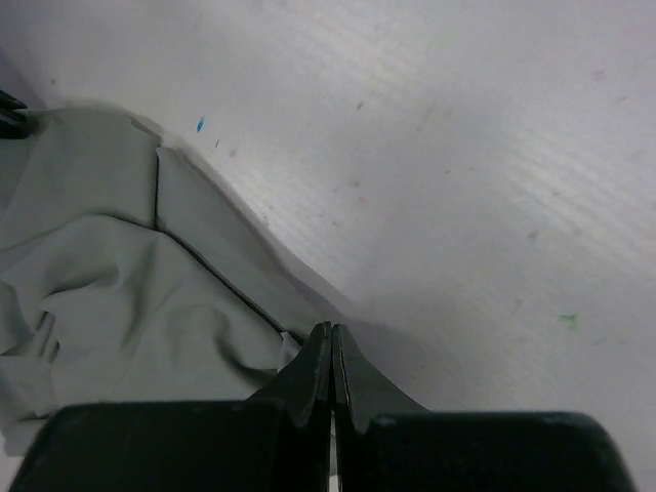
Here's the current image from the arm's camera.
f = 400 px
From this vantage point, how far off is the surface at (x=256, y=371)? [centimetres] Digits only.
17.7
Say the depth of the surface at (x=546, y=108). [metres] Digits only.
0.128
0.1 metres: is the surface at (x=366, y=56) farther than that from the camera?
Yes
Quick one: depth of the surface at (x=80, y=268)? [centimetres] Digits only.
18.8
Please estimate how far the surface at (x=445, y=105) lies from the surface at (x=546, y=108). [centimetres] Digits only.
3.2
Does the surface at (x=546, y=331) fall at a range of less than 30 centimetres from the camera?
Yes
